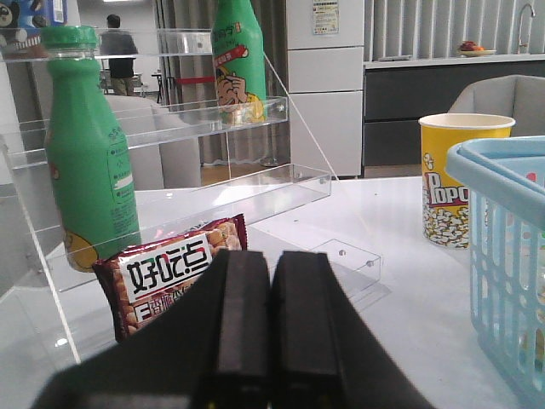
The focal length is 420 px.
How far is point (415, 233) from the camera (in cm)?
65.3
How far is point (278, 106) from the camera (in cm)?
56.7
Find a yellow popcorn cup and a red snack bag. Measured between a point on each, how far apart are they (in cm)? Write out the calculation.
Yellow popcorn cup: pixel (445, 212), depth: about 58.4 cm
Red snack bag: pixel (142, 279), depth: about 34.2 cm
Offset across the image: about 34.9 cm
Depth offset = 58.4 - 34.2 = 24.2 cm
Distance = sqrt(offset across the image^2 + depth offset^2) = sqrt(34.9^2 + 24.2^2) = 42.5 cm
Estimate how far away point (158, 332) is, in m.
0.073
